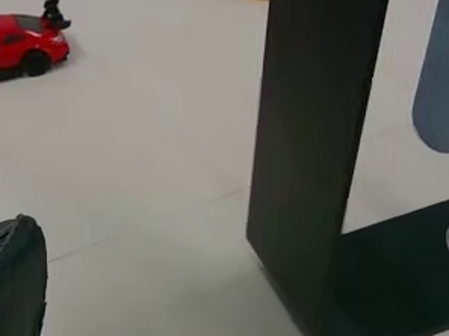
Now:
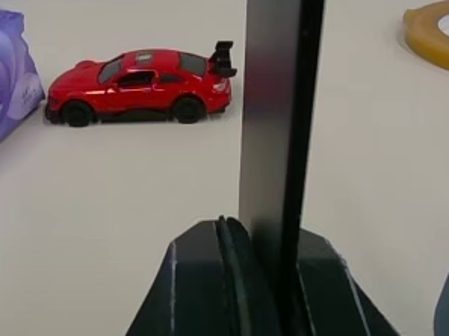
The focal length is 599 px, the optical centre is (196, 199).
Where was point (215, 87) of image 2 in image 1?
[54, 39]
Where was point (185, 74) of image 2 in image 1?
[24, 33]
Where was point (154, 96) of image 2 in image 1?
[2, 56]
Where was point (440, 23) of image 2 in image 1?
out of view
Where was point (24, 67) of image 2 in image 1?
out of view
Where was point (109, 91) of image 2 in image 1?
out of view
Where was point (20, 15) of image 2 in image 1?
out of view
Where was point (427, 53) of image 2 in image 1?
out of view
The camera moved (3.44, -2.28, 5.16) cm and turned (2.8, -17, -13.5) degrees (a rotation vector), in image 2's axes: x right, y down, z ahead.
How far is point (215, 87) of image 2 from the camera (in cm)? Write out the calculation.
In image 1: (54, 39)
Lens distortion: small
With the camera's turn undone = (54, 39) rotated by (-2.8, 17, 13.5) degrees = (270, 65)
Parallax in x = 270 - 215 = 55 px
Pixels from centre = 270 - 196 = 74 px
Depth = (focal length * move right - pixels from centre * move ahead) / parallax = (599 * 3.44 - 74 * 5.16) / 55 = (2060.56 - 381.84) / 55 = 1678.72 / 55 = 30.5 cm
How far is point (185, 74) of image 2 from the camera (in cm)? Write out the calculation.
In image 1: (24, 33)
Lens distortion: small
With the camera's turn undone = (24, 33) rotated by (-2.8, 17, 13.5) degrees = (244, 55)
Parallax in x = 244 - 185 = 59 px
Pixels from centre = 244 - 196 = 48 px
Depth = (focal length * move right - pixels from centre * move ahead) / parallax = (599 * 3.44 - 48 * 5.16) / 59 = (2060.56 - 247.68) / 59 = 1812.88 / 59 = 30.7 cm
